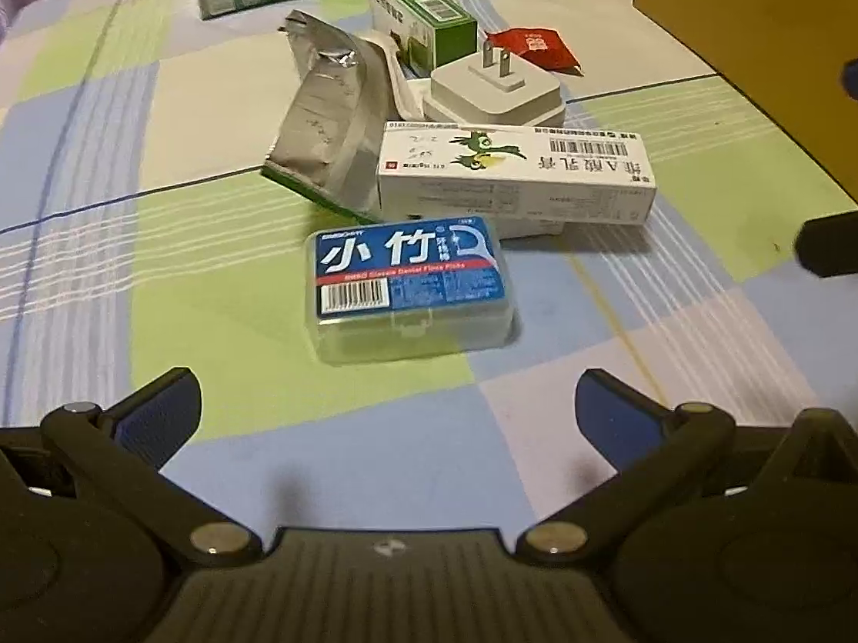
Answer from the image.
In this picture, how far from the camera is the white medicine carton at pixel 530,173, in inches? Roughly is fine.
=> 10 inches.
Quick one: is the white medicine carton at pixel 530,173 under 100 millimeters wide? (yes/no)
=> Yes.
